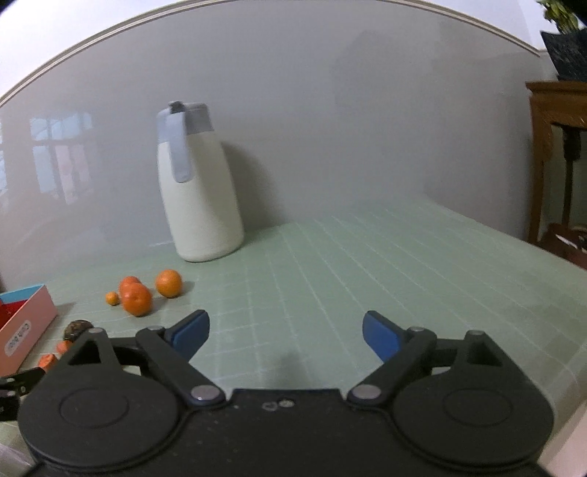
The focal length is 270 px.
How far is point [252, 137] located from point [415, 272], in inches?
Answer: They're about 15.3 in apart.
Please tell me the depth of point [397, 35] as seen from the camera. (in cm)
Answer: The camera is 45.8 cm from point [397, 35].
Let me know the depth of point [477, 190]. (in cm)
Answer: The camera is 62.8 cm from point [477, 190].
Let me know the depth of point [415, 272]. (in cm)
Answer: Depth: 30.3 cm.
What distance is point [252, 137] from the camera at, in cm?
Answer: 50.2 cm or so.
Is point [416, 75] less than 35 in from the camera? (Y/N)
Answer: Y.
